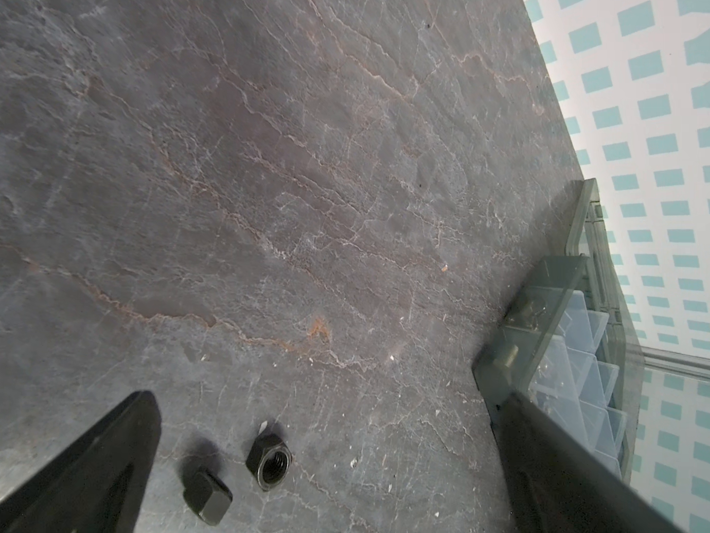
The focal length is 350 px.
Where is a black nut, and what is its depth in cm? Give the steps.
Pixel: (268, 462)
Edge pixels: (256, 439), (282, 479)
Size in pixels = √((282 - 256)² + (479 - 439)²) = 48 px
Actual size ≈ 2.5 cm
Distance from the camera = focal length × actual size / size in pixels = 350 × 2.5 / 48 = 18.2 cm
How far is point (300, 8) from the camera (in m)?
0.218
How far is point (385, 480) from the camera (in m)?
0.249
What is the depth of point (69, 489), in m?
0.068
